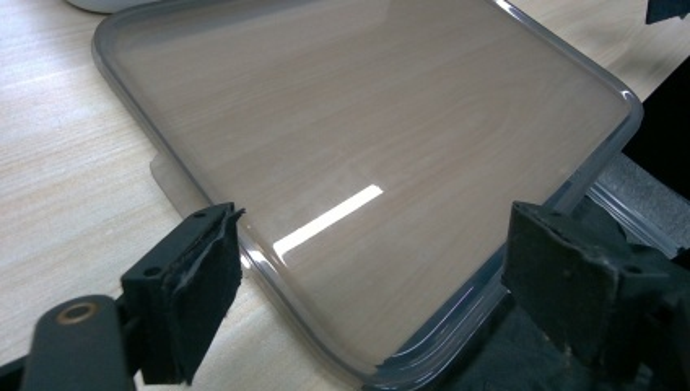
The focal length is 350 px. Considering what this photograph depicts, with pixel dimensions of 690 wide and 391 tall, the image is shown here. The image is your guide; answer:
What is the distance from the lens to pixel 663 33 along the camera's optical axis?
1.297ft

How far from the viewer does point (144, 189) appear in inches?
5.90

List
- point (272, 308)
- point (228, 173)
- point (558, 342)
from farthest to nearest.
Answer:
point (228, 173) → point (272, 308) → point (558, 342)

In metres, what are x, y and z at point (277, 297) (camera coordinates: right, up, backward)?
(-0.027, -0.040, -0.139)

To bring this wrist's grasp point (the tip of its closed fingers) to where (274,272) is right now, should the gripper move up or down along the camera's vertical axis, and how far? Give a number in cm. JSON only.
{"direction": "down", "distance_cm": 2.4}

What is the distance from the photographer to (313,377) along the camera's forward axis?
128 millimetres

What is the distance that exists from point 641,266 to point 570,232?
0.049 feet

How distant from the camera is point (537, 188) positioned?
20.9cm

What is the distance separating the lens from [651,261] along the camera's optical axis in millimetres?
65

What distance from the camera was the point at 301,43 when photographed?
0.753 feet

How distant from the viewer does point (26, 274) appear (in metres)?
0.12

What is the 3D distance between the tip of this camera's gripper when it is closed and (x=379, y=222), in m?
0.06

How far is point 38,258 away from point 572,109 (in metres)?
0.33

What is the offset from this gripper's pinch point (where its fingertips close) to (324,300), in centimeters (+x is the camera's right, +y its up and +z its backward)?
(-1.8, -3.5, -3.0)

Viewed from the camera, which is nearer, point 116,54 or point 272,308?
point 272,308

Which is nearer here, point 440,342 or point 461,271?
point 440,342

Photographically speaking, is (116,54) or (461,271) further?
(116,54)

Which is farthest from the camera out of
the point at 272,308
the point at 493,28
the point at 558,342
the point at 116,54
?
the point at 493,28

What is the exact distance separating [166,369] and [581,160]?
0.26 m

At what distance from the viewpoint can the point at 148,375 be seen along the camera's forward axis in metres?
0.07

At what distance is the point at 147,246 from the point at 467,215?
0.15 meters

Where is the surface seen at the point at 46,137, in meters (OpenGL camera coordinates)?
(-0.130, 0.025, -0.152)

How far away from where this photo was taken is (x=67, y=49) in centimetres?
18.1

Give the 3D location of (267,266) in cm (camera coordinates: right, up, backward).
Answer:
(-3.2, -2.9, -14.5)

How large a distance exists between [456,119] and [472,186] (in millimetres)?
52

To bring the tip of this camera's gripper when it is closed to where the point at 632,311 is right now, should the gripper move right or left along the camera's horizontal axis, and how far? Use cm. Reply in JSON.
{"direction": "right", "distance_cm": 4.1}
